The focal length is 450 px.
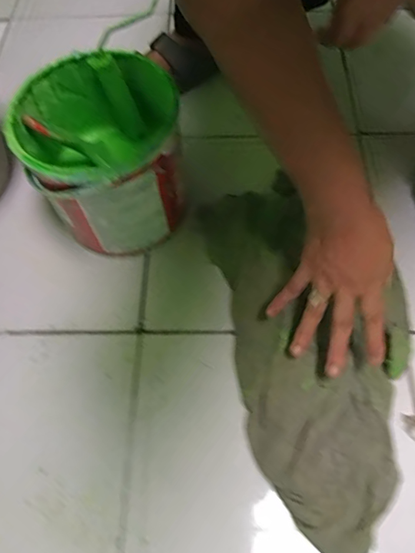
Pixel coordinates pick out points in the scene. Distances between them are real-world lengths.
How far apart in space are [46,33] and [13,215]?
17.04 inches

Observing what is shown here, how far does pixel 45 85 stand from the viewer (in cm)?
51.8

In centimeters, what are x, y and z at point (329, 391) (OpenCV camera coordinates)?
(13.1, 11.9, 49.8)

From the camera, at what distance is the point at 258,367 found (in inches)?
20.54

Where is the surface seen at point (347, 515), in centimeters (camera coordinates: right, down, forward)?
(13.6, 22.8, 46.9)

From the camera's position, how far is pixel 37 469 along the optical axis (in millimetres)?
515

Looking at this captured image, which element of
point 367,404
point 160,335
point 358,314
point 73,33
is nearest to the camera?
point 358,314

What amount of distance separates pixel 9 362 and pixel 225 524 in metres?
0.305

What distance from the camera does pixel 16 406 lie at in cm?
54.6

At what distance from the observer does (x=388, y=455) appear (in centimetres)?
49.0

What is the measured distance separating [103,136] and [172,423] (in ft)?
1.227

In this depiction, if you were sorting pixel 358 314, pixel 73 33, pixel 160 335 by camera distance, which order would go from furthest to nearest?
pixel 73 33 > pixel 160 335 > pixel 358 314

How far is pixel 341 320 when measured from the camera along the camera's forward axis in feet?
1.516

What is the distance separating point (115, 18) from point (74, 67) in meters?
0.478

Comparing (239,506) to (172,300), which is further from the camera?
(172,300)

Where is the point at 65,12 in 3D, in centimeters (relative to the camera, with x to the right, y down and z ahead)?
(-28.9, -53.6, 86.7)

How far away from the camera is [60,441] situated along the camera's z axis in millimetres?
528

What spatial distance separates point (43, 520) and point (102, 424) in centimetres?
10.1

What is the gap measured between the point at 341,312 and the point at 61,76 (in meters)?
0.420

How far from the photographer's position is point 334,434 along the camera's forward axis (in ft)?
1.573

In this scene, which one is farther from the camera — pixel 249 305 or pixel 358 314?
pixel 249 305

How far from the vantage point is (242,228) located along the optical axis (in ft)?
1.890

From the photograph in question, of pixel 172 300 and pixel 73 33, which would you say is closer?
pixel 172 300
